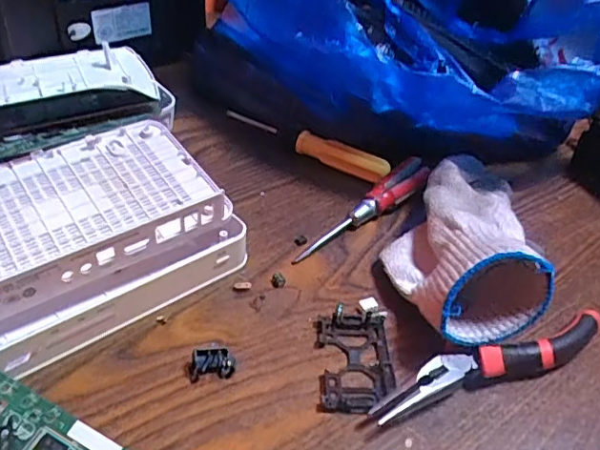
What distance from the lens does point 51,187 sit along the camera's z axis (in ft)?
1.181

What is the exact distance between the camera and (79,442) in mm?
234

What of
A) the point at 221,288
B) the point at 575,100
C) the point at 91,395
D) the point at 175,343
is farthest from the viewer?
the point at 575,100

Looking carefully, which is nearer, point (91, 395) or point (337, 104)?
point (91, 395)

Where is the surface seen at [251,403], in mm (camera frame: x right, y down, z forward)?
(-25, 92, 287)

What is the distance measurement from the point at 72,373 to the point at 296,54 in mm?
277

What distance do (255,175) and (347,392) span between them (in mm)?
201

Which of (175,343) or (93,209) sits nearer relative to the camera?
(175,343)

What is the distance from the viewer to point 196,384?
29.3 cm

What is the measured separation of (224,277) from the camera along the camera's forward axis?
351 millimetres

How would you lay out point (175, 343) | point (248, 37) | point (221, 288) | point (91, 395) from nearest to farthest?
point (91, 395)
point (175, 343)
point (221, 288)
point (248, 37)

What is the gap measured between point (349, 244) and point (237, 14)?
0.224 m

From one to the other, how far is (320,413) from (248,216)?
0.543 ft

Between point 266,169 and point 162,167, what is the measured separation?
0.092m

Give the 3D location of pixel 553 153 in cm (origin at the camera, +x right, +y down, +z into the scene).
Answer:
(21.7, -6.2, 48.0)

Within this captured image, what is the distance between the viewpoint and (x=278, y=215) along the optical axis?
40.8 centimetres

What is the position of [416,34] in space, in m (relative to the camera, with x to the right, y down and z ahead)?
(0.088, -0.143, 0.422)

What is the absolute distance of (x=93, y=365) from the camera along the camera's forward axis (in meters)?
0.297

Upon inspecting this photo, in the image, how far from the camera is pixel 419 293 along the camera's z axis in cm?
32.4

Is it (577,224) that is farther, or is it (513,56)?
(513,56)

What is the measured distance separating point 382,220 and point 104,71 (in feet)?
0.878

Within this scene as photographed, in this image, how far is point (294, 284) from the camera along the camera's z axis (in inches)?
13.93

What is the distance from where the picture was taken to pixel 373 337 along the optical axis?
1.065 ft
